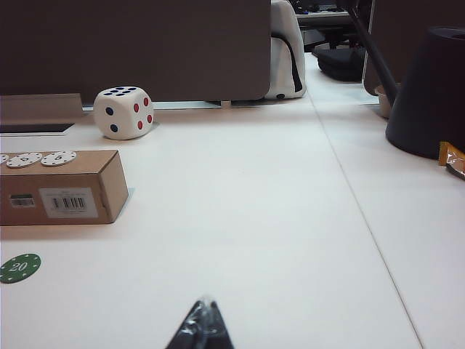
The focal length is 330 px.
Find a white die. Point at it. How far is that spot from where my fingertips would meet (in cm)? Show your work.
Where the fingertips would meet: pixel (205, 302), depth ≈ 9.6 cm
White die: pixel (123, 109), depth ≈ 58.8 cm
Ahead = object depth − fingertip depth = 58.8 − 9.6 = 49.2 cm
Right of the fingertips ≈ -19.1 cm
Down from the fingertips ≈ -15.1 cm
Total distance = √(ahead² + right² + down²) = √(49.2² + (-19.1)² + (-15.1)²) = 54.9 cm
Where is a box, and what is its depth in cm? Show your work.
Position in the image: (83, 190)
Edges: (62, 164), (64, 224)
Span in pixels = √((64 − 62)² + (224 − 164)²) = 60 px
Real span ≈ 7.1 cm
Distance = focal length × real span / span in pixels = 330 × 7.1 / 60 = 39.0 cm
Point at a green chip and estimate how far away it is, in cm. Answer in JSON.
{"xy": [23, 265], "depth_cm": 33.3}
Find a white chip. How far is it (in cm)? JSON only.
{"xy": [60, 158], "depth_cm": 39.4}
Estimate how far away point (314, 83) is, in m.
0.931
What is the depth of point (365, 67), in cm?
70.9
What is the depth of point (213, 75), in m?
0.725
